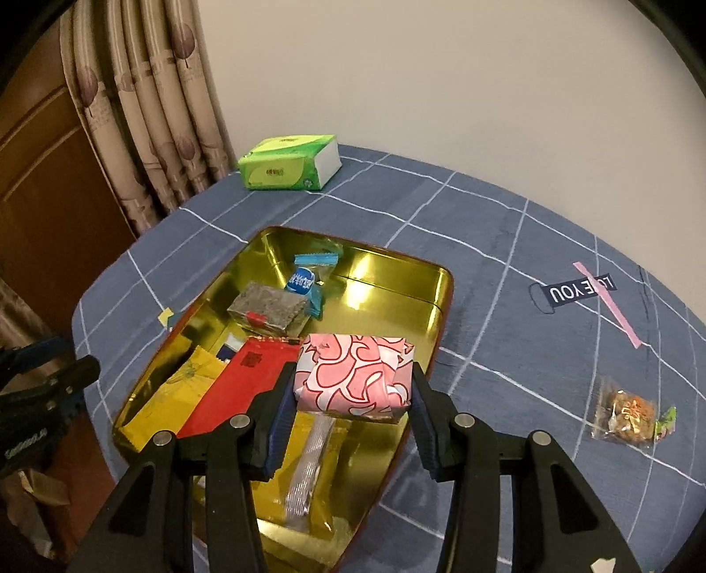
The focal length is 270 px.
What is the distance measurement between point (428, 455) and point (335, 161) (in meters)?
0.416

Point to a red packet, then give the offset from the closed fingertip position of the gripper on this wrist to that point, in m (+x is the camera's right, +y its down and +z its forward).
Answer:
[238, 379], offset (-0.074, 0.015, 0.031)

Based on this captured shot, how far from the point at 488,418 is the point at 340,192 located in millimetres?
323

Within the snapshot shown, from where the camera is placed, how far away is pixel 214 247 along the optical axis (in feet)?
1.012

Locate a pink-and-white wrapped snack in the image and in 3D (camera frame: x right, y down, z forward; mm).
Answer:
[355, 379], at (2, 31, 102)

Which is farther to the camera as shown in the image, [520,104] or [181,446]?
[520,104]

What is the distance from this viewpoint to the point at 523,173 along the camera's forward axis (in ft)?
1.031

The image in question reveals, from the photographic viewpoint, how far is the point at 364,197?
1.130 feet

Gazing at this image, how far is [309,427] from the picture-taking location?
0.139 m

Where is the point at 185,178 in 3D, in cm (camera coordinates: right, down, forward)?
(-53.2, -39.0, 69.3)

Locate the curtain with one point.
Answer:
[145,110]

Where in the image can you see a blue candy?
[309,277]

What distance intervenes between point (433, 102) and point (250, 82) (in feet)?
1.602

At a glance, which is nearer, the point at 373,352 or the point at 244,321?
the point at 373,352

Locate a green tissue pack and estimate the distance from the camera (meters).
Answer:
(289, 169), 0.346 meters

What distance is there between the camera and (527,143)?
11.06 inches

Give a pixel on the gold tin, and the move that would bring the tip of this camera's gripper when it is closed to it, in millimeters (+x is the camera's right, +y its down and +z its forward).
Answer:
(396, 264), offset (34, -64, 83)

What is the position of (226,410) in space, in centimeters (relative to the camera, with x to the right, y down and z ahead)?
(-7.4, 6.6, 14.0)

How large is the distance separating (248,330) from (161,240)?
0.876 ft

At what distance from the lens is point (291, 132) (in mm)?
551

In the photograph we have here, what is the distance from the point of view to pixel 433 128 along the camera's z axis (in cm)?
36.0

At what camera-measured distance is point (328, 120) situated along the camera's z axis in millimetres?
467
